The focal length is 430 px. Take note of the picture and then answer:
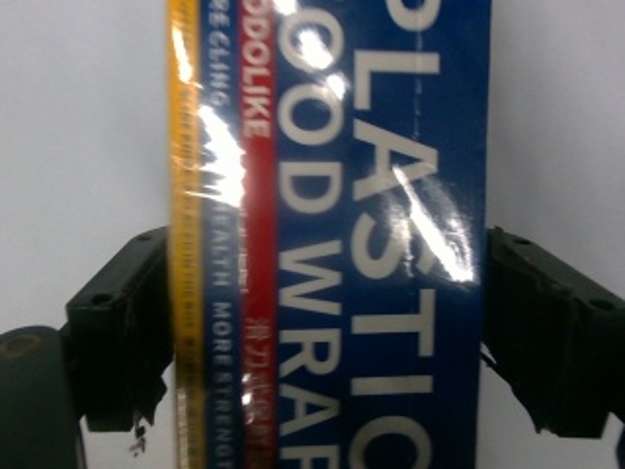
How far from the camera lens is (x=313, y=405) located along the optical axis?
6.9 centimetres

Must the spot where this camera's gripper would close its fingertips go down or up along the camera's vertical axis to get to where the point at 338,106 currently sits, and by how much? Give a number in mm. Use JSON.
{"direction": "up", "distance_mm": 26}

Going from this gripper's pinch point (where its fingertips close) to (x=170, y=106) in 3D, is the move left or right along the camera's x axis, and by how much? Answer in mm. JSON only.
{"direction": "left", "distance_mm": 22}

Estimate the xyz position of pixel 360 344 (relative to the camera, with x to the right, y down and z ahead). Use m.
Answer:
(0.008, 0.018, 0.069)

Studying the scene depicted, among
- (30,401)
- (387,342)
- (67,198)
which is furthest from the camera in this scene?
(67,198)

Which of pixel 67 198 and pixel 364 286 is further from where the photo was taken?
pixel 67 198

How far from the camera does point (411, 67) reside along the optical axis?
0.066 metres

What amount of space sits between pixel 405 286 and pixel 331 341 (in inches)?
0.58

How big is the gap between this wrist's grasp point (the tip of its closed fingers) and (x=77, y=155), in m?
0.072

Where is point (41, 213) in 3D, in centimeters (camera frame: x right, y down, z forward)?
(-7.6, -0.6, 11.4)

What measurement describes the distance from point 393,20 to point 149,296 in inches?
2.30

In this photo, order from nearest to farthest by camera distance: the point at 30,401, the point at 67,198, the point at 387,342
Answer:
the point at 30,401 < the point at 387,342 < the point at 67,198

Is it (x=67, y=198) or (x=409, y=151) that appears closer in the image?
(x=409, y=151)

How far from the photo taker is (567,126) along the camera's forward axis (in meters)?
0.124

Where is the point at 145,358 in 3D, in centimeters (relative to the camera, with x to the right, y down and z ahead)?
(-2.8, 2.1, 6.9)

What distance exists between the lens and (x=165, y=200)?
11.7 centimetres

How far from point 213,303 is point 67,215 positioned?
7.5 centimetres

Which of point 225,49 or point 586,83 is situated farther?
point 586,83

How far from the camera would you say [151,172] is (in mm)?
116

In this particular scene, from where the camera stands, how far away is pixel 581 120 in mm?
125

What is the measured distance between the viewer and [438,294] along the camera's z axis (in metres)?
0.069

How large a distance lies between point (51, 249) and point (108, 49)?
58mm

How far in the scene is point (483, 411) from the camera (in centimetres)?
13.1

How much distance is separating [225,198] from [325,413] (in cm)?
3.8

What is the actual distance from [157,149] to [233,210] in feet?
0.205

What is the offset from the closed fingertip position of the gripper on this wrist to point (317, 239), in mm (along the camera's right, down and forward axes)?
(0, -6, -46)

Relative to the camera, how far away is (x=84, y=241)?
0.381 ft
